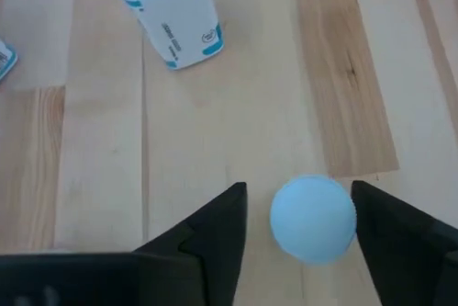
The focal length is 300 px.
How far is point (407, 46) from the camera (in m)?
0.175
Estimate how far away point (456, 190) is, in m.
0.151
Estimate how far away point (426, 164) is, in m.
0.155
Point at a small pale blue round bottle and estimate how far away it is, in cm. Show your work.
Pixel: (312, 219)
Edge pixels: (313, 175), (313, 264)
Apparent size = 264 - 175 = 89 px
Actual size: about 2.6 cm
Depth = focal length * actual size / apparent size = 300 * 2.6 / 89 = 8.8 cm
